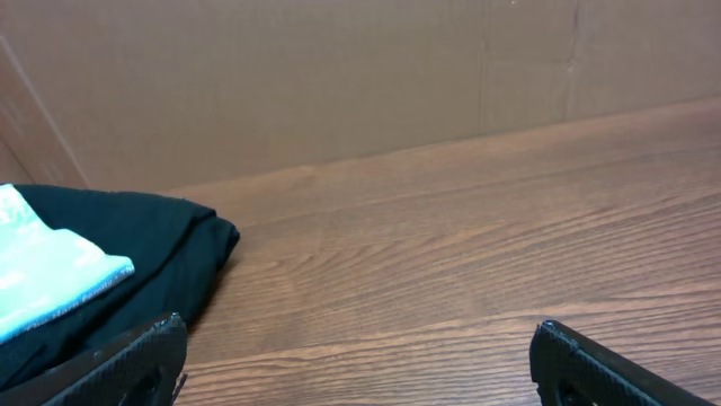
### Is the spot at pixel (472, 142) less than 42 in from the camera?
yes

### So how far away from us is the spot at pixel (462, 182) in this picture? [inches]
That's 19.1 in.

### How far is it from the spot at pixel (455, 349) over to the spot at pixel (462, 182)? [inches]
My estimate is 10.3 in.

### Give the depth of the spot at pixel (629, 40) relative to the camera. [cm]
Depth: 56.1 cm.

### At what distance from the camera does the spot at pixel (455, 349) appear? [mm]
That's 273 mm.

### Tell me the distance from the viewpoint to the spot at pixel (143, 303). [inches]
Approximately 11.5 in.

